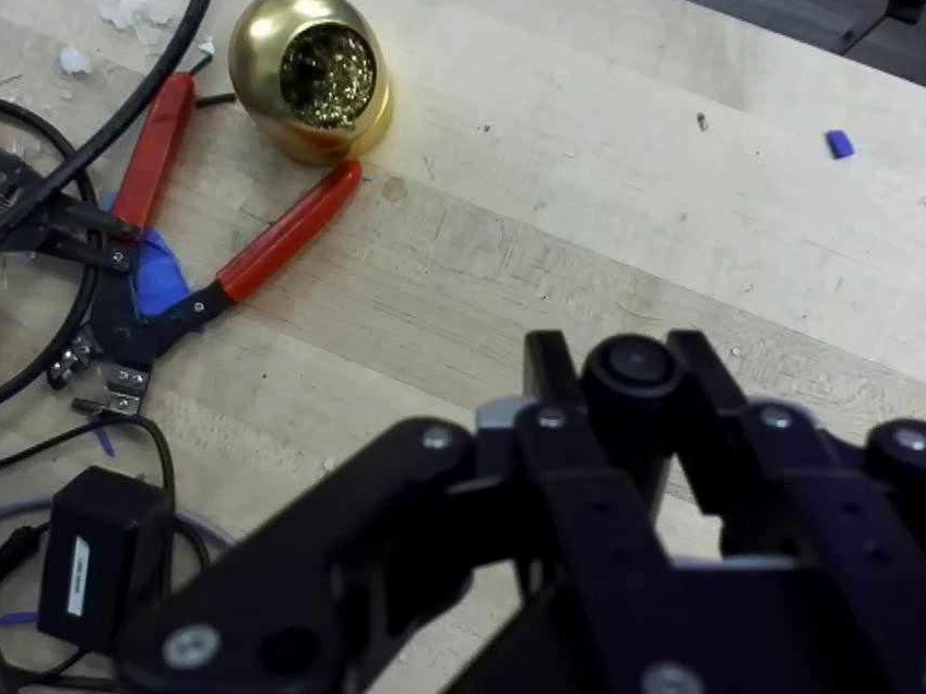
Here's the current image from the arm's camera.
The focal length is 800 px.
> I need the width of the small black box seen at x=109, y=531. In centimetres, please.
5.3 cm.
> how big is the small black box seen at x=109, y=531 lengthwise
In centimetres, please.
7.4 cm.
